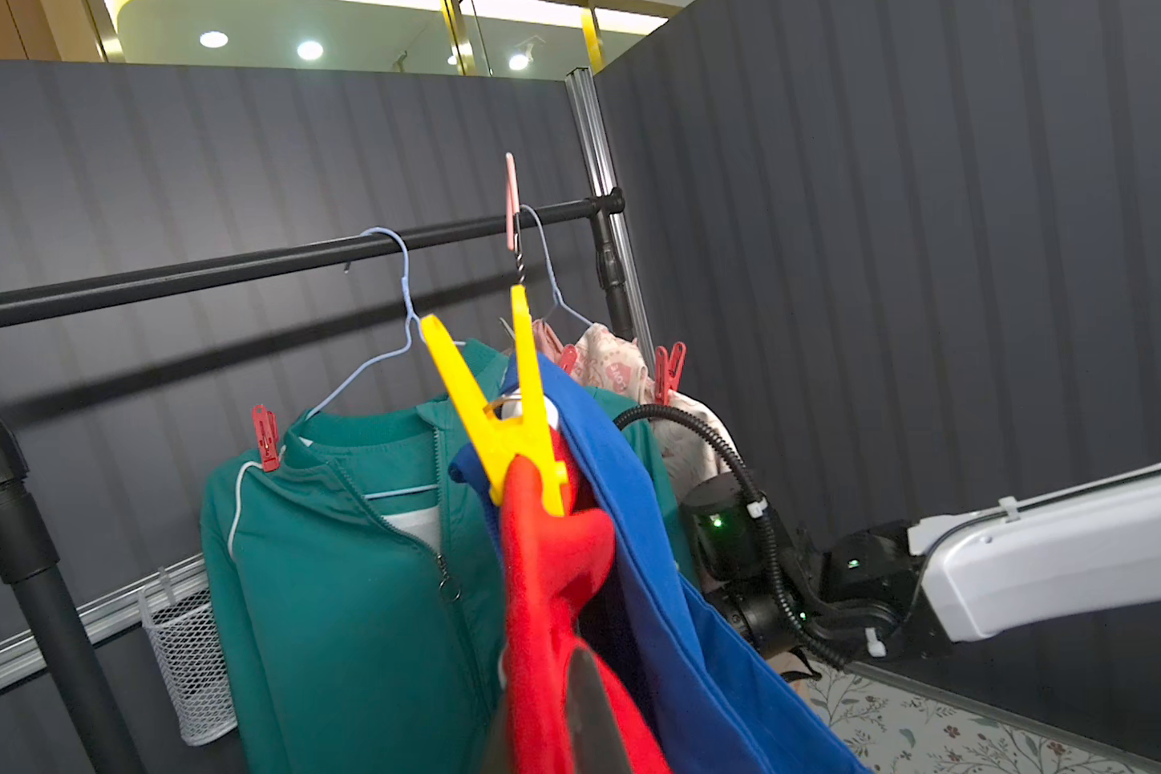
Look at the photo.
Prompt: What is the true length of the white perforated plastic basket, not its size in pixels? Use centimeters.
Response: Around 13.2 cm long.

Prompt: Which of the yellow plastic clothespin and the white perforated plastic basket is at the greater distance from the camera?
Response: Looks like the white perforated plastic basket.

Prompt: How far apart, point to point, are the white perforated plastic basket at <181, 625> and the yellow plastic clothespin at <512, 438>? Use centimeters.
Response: Looks like 48.1 cm.

